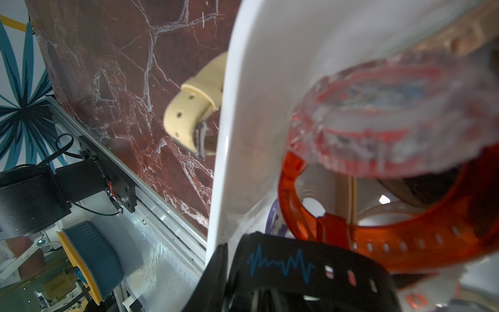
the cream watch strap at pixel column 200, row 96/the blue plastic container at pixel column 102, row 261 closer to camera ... cream watch strap
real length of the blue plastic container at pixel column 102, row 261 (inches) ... 8.9
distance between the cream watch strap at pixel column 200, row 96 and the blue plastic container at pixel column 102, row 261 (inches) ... 26.3
